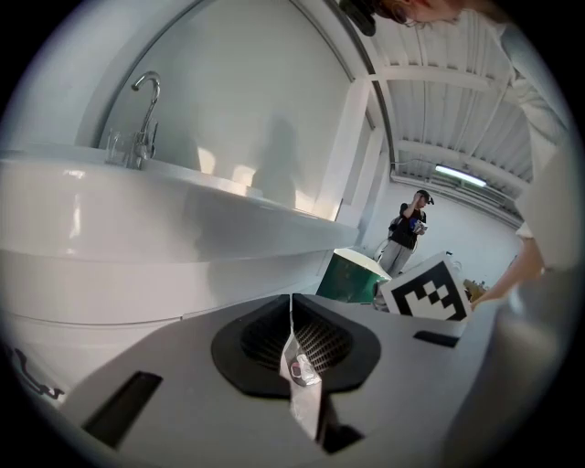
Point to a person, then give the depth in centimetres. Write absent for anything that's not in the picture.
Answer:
[409, 234], 120.2cm
